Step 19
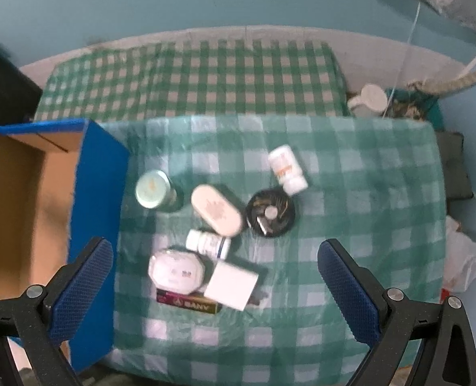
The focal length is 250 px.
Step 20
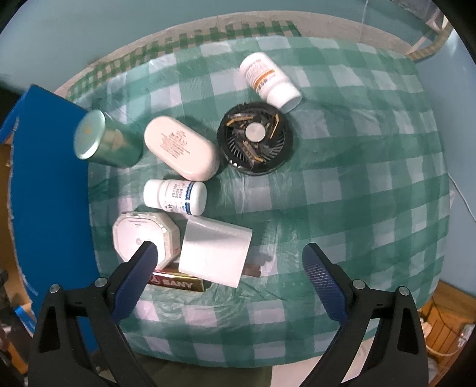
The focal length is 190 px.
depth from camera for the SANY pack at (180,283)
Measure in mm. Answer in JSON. {"estimate_mm": 150}
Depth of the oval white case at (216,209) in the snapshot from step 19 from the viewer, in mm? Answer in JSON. {"estimate_mm": 289}
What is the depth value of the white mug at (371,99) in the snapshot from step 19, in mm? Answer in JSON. {"estimate_mm": 804}
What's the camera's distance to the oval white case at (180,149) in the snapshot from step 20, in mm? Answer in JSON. {"estimate_mm": 138}
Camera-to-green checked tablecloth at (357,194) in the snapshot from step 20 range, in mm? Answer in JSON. {"estimate_mm": 151}
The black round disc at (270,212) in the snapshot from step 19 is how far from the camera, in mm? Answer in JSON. {"estimate_mm": 284}
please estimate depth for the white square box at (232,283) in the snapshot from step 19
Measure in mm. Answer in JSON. {"estimate_mm": 273}
